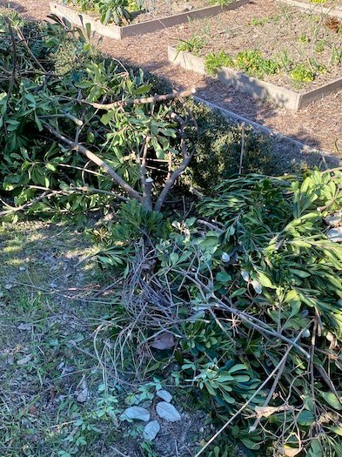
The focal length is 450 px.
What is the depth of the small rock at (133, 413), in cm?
266.8
